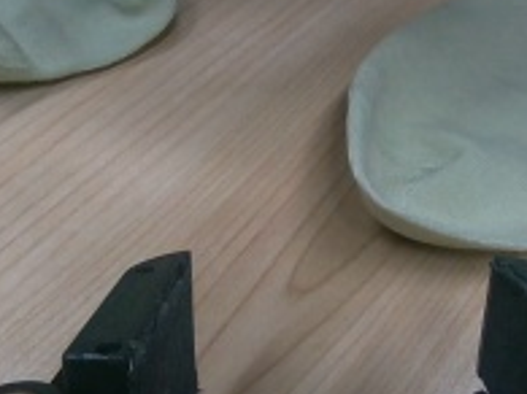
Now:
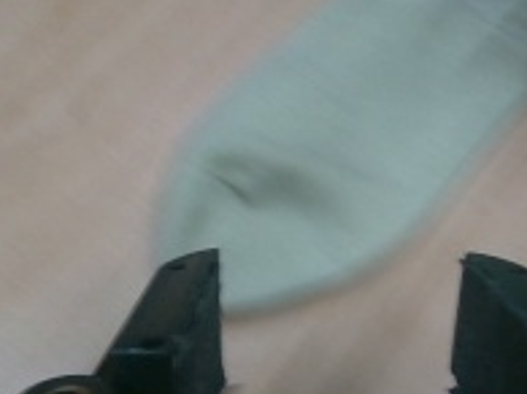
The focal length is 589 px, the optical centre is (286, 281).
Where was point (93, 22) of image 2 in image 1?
out of view
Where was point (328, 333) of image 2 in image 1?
[216, 32]
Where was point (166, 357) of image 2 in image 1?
on the gripper
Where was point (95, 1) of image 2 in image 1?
out of view
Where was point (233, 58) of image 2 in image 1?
out of view
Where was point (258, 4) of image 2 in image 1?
out of view
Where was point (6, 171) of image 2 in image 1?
out of view
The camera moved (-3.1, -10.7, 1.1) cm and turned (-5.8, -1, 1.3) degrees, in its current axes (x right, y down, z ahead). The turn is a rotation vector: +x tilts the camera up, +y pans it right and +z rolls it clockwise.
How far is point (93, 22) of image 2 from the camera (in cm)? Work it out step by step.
Match in image 1: out of view, so can't triangulate
Depth: about 20.4 cm
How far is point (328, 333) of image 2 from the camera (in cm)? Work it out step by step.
Match in image 1: (216, 32)
Lens distortion: small
Corrected for the turn = (216, 32) rotated by (5.8, 1, -1.3) degrees = (217, -39)
Disparity in y = -39 - 333 = -372 px
Pixels from centre = -39 - 281 = -320 px
Depth = (focal length * move down - pixels from centre * move ahead) / disparity = (589 * (-10.7) - (-320) * 1.1) / (-372) = (-6302.3 - (-352)) / (-372) = -5950.3 / (-372) = 16.0 cm
